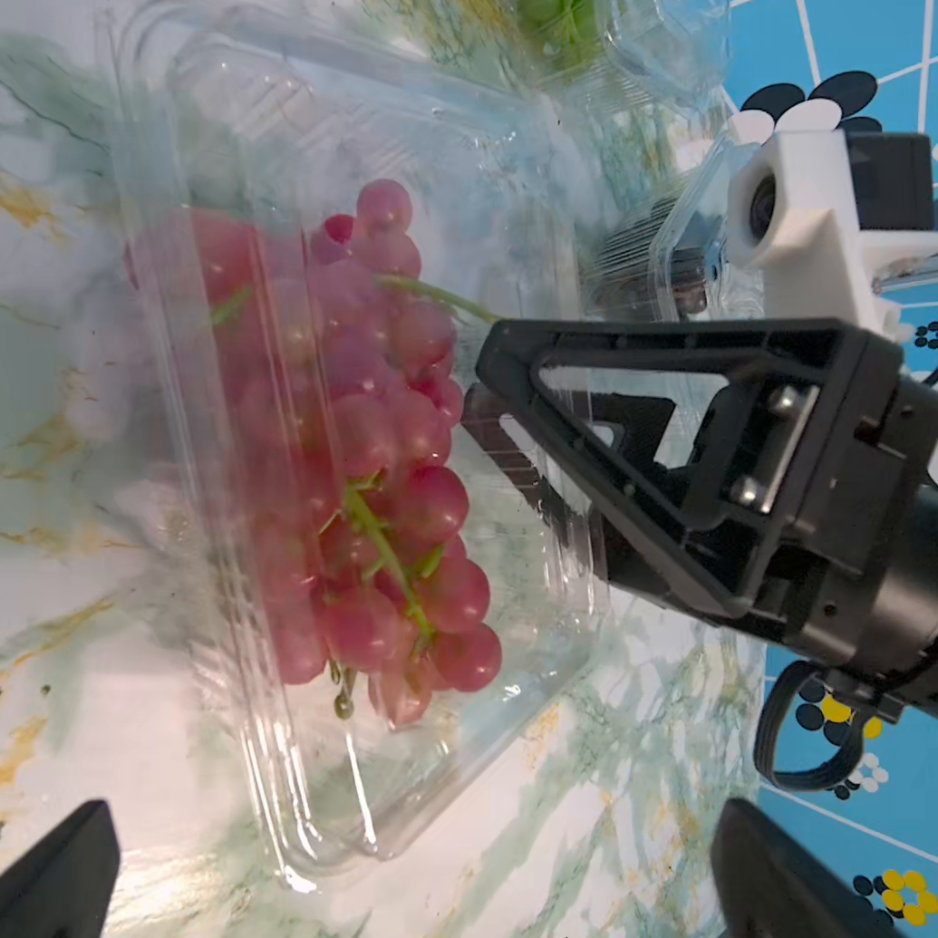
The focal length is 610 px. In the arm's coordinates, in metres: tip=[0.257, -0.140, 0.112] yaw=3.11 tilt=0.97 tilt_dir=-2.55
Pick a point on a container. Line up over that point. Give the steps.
Container: at (268, 114)
Going straight down, the gripper lands at: (113, 703)
Offset right in the image ≈ 0.045 m
Offset up in the image ≈ 0.166 m
Image right, in the arm's axes = (cos(yaw), sin(yaw)) = (cos(3.11), sin(3.11)) = (-1.000, 0.032)
Image up, in the arm's axes = (-sin(yaw), cos(yaw)) = (-0.032, -1.000)
Move = offset right × image right + offset up × image up = 0.045 × (-1.000, 0.032) + 0.166 × (-0.032, -1.000) = (-0.050, -0.165) m
Target = tip + move = (0.257, -0.140) + (-0.050, -0.165) = (0.207, -0.305) m
Length of the move = √((-0.050)² + (-0.165)²) = 0.172 m
Already lined up (within 0.02 m)? 0.172 ≥ 0.02, so no
